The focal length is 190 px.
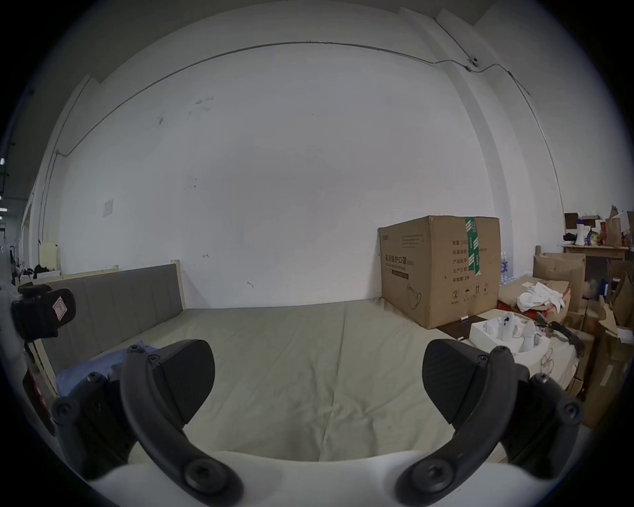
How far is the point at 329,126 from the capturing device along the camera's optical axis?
1230 millimetres

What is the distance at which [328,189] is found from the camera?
1249mm

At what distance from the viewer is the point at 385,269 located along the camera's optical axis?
47.81 inches

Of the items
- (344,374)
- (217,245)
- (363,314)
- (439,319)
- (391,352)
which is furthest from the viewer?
(217,245)

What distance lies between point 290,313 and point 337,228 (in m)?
0.634

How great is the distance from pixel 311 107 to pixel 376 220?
3.471 ft

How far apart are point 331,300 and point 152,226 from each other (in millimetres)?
1599

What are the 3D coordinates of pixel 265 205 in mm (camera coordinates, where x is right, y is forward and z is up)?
(-349, 1232, 330)

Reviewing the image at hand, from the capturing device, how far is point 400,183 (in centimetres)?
127.1

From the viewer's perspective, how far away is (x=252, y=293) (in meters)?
1.247

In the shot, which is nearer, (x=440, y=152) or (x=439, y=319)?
(x=439, y=319)

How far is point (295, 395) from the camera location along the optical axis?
406 millimetres

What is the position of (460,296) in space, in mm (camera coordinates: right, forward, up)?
(666, 691, -197)

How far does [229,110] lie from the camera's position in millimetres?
1186

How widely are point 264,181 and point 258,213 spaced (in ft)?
0.769

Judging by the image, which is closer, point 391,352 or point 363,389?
point 363,389

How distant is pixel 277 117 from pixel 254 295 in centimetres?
137.7

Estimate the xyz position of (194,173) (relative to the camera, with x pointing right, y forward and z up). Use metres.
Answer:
(-0.971, 1.194, 0.637)

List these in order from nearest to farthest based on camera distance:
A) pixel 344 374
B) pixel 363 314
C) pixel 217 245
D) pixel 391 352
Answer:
1. pixel 344 374
2. pixel 391 352
3. pixel 363 314
4. pixel 217 245

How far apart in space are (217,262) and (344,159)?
3.877 feet

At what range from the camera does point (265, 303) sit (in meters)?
1.253

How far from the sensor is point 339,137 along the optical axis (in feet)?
4.058
